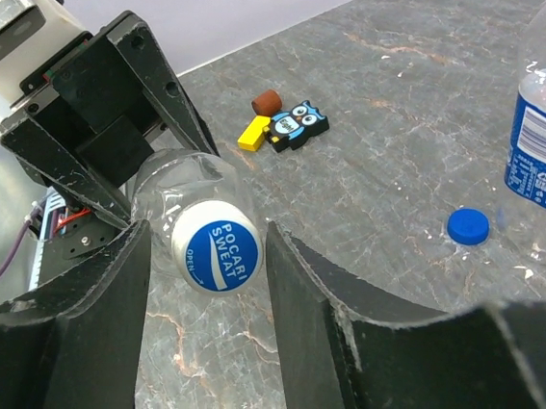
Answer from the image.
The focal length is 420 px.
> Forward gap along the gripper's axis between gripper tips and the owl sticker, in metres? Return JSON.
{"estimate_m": 0.280}
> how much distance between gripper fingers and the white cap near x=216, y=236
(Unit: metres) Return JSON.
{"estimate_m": 0.013}
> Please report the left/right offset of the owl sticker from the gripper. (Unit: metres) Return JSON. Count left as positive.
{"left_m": -0.102}
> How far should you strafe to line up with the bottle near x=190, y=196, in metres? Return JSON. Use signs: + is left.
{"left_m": 0.007}
